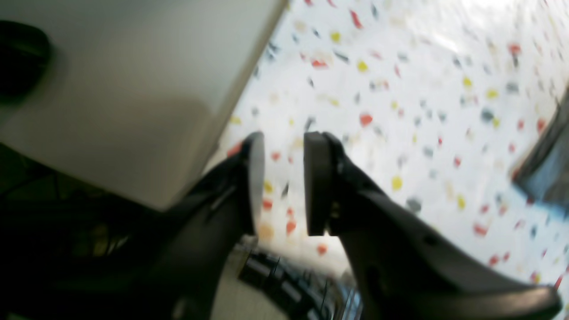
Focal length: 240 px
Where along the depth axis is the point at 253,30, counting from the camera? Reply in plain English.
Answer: Maybe 21.7 cm.
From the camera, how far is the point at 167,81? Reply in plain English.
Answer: Its depth is about 20.3 cm.
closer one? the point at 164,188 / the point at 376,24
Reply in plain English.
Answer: The point at 164,188.
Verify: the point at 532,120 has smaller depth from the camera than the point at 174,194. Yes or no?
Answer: No.
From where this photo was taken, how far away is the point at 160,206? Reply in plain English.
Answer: About 18.6 cm from the camera.
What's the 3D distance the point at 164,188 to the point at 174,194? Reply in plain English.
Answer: About 0.9 cm, straight-line.
